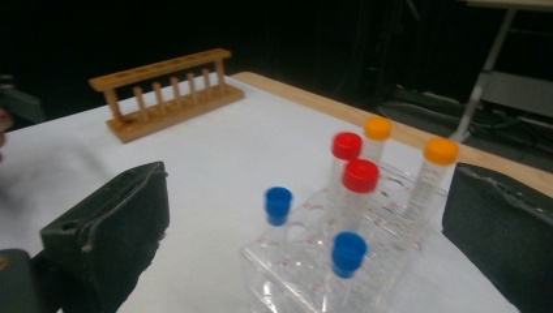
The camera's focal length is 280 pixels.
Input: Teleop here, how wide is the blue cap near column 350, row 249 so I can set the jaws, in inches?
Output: 0.5 inches
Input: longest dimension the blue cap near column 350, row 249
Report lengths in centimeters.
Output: 2.1 centimeters
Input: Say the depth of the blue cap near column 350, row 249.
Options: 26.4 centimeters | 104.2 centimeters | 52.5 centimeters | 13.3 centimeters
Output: 13.3 centimeters
